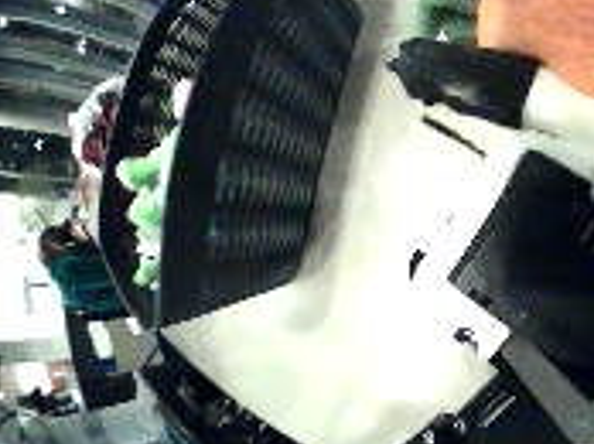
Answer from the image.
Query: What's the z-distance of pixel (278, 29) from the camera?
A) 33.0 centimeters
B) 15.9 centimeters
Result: B)
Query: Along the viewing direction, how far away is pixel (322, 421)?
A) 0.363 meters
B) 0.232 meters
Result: B)
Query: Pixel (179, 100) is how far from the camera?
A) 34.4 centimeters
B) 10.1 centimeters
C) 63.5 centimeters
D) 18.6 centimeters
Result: A)
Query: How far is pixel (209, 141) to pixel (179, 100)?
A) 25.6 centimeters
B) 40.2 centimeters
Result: A)
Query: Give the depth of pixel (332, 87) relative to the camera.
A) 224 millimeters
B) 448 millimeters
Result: A)
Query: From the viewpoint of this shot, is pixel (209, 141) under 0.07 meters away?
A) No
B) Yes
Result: A)
